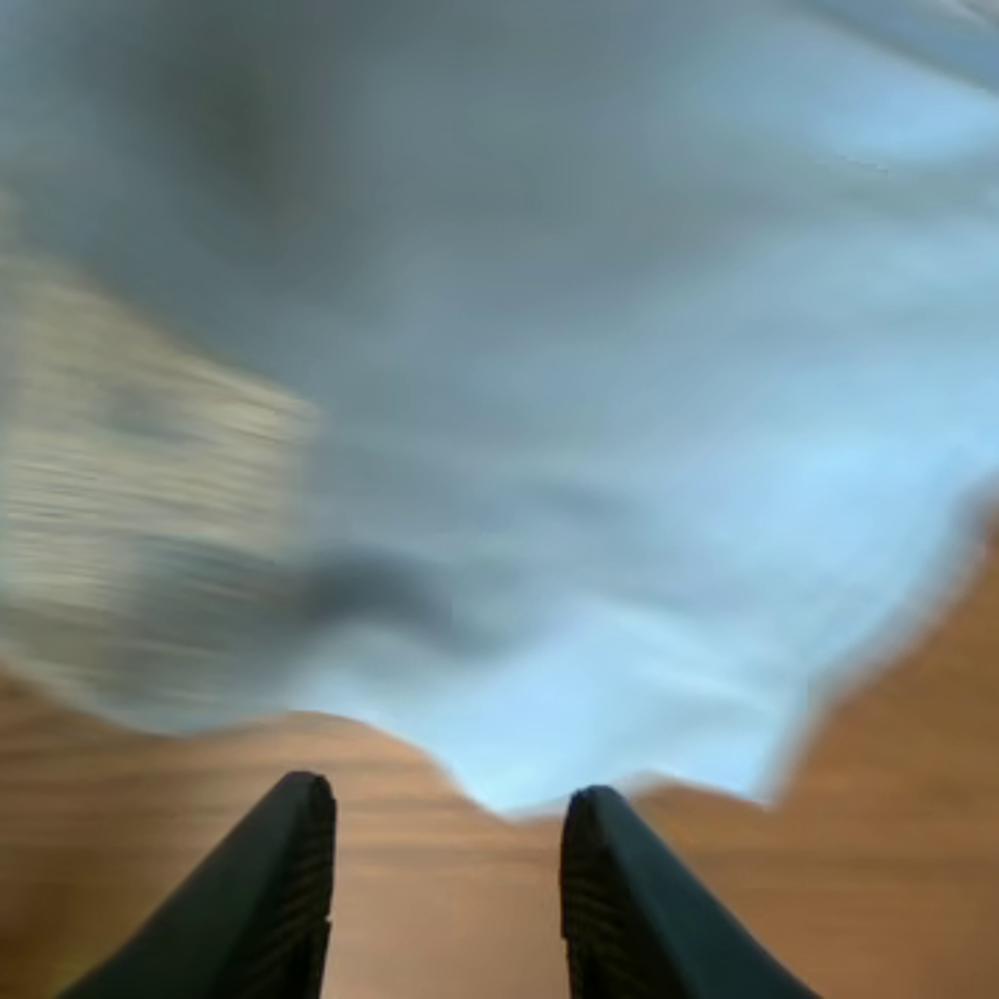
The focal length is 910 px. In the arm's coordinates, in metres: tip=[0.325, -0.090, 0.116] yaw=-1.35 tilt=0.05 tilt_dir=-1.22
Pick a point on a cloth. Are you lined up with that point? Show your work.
Cloth: at (487, 356)
Going straight down, the gripper lands at: (422, 411)
Offset right in the image: about 0.014 m
Offset up in the image: about 0.013 m
Image right, in the arm's axes = (cos(yaw), sin(yaw)) = (cos(-1.35), sin(-1.35)) = (0.219, -0.976)
Image up, in the arm's axes = (-sin(yaw), cos(yaw)) = (0.976, 0.219)
Move = offset right * image right + offset up * image up = 0.014 * (0.219, -0.976) + 0.013 * (0.976, 0.219) = (0.016, -0.011) m
New position = tip + move = (0.325, -0.090) + (0.016, -0.011) = (0.341, -0.101) m
Distance to move = sqrt(0.016^2 + (-0.011)^2) = 0.019 m
Lined up (within 0.02 m)? 0.019 < 0.02, so yes
